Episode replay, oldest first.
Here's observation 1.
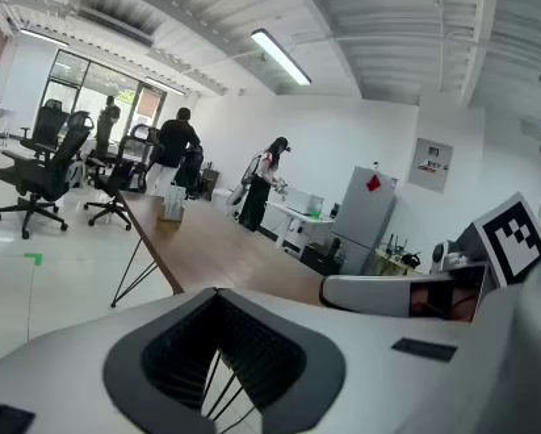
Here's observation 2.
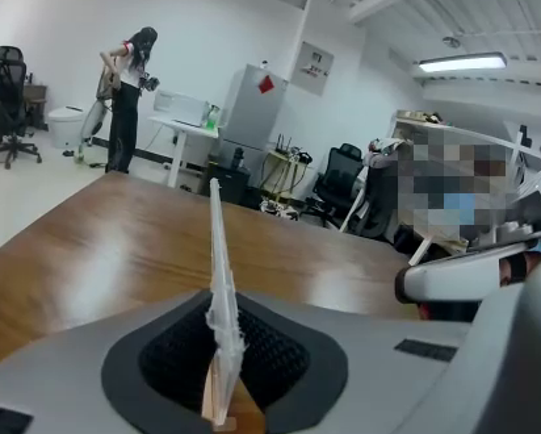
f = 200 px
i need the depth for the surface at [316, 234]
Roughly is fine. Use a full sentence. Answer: Looking through the camera, the surface at [316, 234] is about 2 ft away.
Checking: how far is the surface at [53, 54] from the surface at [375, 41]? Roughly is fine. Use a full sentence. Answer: The distance from the surface at [53, 54] to the surface at [375, 41] is 16 ft.
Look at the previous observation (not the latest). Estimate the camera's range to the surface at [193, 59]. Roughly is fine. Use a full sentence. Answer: The surface at [193, 59] lies at roughly 10 ft from the camera.
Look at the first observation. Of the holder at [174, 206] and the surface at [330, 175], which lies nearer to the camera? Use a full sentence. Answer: Comparing the holder at [174, 206] and the surface at [330, 175], the smaller distance from the camera belongs to the holder at [174, 206].
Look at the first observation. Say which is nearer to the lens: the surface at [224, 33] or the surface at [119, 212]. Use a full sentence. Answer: Comparing how far the surface at [224, 33] and the surface at [119, 212] are from the camera, the nearer is the surface at [119, 212].
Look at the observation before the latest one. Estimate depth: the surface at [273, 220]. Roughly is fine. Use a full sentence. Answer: In camera coordinates, the surface at [273, 220] has a depth of 12 ft.
